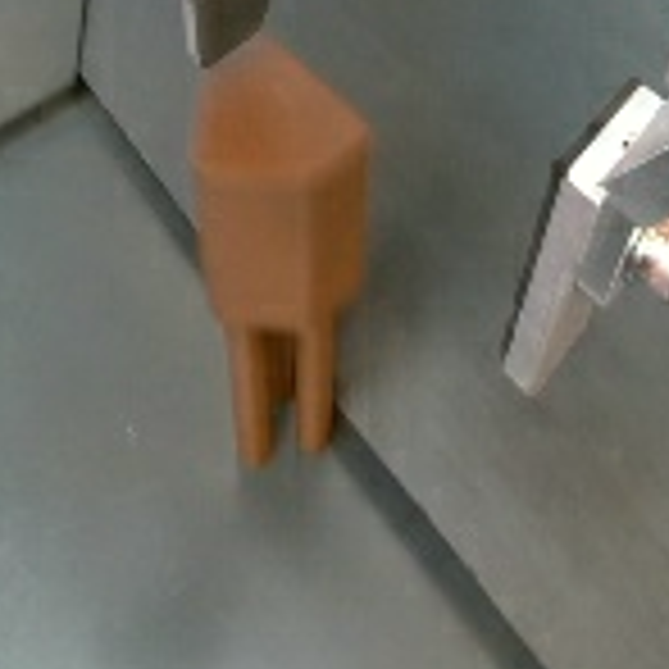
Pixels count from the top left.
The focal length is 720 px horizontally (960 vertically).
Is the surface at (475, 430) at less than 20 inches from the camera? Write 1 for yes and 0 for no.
1
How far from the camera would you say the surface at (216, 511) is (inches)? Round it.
9
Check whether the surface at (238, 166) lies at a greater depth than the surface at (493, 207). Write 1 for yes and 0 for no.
0
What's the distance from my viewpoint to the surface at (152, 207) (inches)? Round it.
12
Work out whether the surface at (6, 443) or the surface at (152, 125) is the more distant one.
surface at (152, 125)
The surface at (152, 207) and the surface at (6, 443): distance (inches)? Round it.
4
